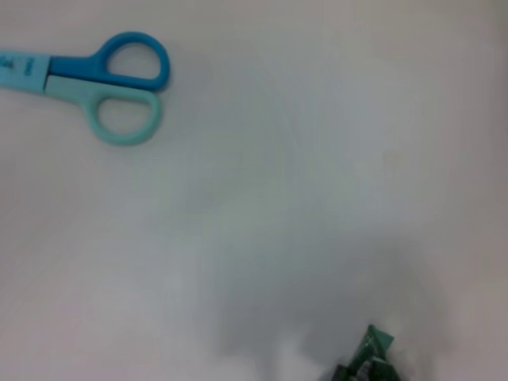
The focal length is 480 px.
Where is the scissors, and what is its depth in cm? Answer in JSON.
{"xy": [82, 81], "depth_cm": 22.2}
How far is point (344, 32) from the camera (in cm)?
23.2
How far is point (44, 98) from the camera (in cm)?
22.9
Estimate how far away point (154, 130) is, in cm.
22.5
